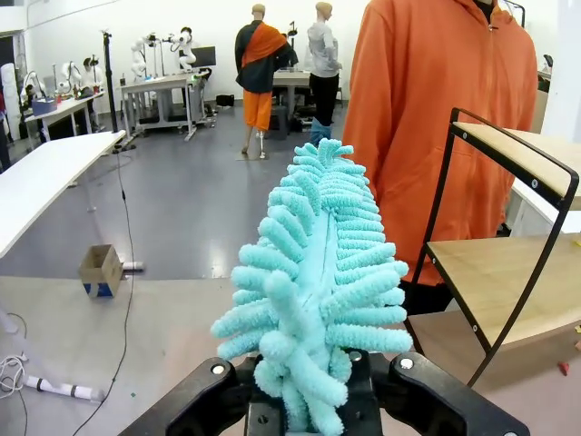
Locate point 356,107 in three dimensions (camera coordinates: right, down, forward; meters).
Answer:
(0.133, -0.237, 0.637)

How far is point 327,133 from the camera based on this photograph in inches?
144.14

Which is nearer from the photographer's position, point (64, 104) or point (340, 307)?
point (340, 307)

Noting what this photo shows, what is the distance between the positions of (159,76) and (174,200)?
9.965 ft

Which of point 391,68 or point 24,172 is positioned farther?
point 24,172

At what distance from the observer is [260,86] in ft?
11.42

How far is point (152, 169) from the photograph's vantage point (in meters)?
3.67

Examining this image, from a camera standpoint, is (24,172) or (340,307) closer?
(340,307)

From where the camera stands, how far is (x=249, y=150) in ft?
13.71

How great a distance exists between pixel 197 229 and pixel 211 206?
388 millimetres

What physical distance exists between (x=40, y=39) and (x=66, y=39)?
0.71m

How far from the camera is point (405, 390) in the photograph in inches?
3.51

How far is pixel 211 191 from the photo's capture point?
3162mm

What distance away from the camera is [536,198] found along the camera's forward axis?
97.4 centimetres

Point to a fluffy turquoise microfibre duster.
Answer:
(317, 272)

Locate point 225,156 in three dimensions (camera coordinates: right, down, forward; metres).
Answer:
(-0.816, -0.829, 3.980)

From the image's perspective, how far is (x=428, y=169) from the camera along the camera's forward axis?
631 mm

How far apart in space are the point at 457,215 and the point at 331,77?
3040 millimetres
